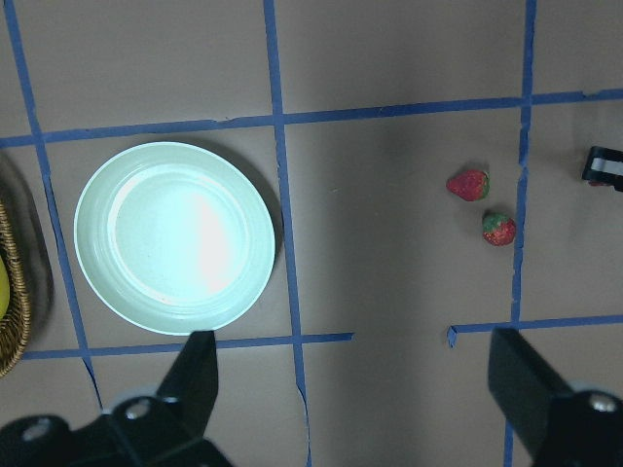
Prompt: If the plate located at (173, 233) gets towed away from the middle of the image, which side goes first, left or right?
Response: left

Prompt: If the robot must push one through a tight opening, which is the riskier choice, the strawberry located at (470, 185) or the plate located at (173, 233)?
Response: the plate

